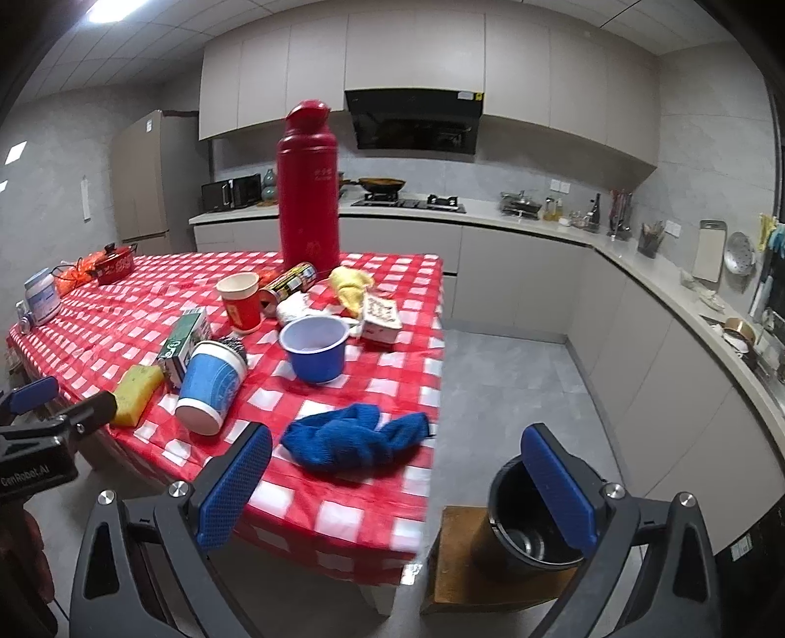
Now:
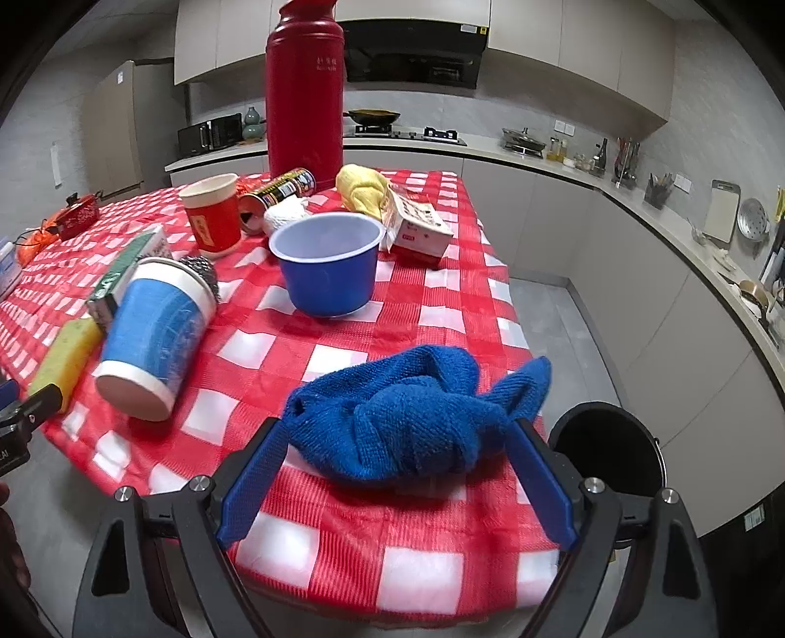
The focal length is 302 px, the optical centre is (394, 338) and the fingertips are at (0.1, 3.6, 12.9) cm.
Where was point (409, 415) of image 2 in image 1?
[336, 434]
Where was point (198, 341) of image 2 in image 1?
[236, 392]
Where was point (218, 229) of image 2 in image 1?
[245, 315]
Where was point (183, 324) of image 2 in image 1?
[229, 382]
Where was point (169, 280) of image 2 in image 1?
[220, 356]
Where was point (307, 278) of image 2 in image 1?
[301, 361]
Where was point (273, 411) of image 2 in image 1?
[277, 433]
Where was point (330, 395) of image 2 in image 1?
[306, 424]
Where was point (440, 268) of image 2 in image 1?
[392, 351]
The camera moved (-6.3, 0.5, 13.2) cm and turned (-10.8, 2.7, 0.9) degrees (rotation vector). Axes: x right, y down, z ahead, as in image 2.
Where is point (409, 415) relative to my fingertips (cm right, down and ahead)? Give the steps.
Match in image 1: (336, 434)
Lens distortion: too large to triangulate
Depth ≈ 10.7 cm
Right of the camera = (x - centre x) × depth / focal length = (409 - 394) × 10.7 / 302 = 0.5 cm
Down from the camera = (y - centre y) × depth / focal length = (415 - 338) × 10.7 / 302 = 2.7 cm
From the fingertips = (right, down, depth) - fingertips = (0.5, 2.7, 10.7) - (0.1, 3.6, 12.9) = (0.4, -0.9, -2.2) cm
Between the fingers? maybe
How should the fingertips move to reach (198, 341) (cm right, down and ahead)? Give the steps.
Match in image 1: (236, 392)
Lens distortion: large, but it mostly cancels out here
Without the rotation = (236, 392) rotated by (10.8, -2.7, -0.9) degrees = (221, 338)
Disparity in x = 221 - 198 = 23 px
Pixels from centre = 221 - 394 = -173 px
Depth = (focal length × move right - pixels from centre × move ahead) / disparity = (302 × (-6.3) - (-173) × 13.2) / 23 = (-1902.6 - (-2283.6)) / 23 = 381 / 23 = 16.6 cm
Right of the camera ≈ -12.8 cm
Down from the camera ≈ 0.2 cm
From the fingertips = (right, down, depth) - fingertips = (-12.8, 0.2, 16.6) - (0.1, 3.6, 12.9) = (-12.9, -3.4, 3.7) cm
Between the fingers? no
